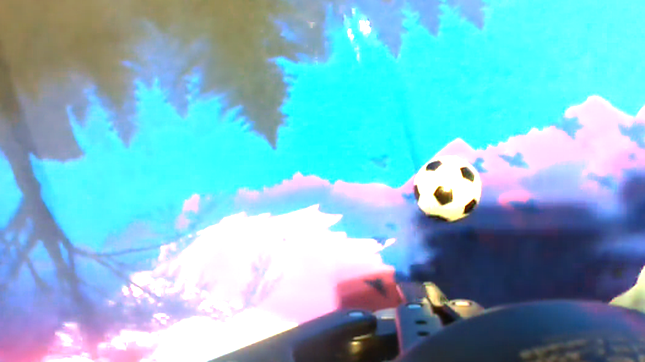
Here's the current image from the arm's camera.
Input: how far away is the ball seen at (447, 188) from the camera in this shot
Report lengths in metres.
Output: 0.288 m
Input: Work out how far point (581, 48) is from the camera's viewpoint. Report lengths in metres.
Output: 0.303 m
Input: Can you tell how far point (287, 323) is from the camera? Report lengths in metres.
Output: 0.342 m
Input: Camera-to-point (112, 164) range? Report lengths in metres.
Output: 0.342 m
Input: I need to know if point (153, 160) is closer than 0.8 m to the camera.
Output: yes
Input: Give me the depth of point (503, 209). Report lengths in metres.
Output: 0.318 m
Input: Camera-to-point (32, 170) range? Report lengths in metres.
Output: 0.349 m
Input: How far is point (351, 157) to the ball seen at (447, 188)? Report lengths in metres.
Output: 0.063 m
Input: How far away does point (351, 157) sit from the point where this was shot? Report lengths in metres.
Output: 0.324 m
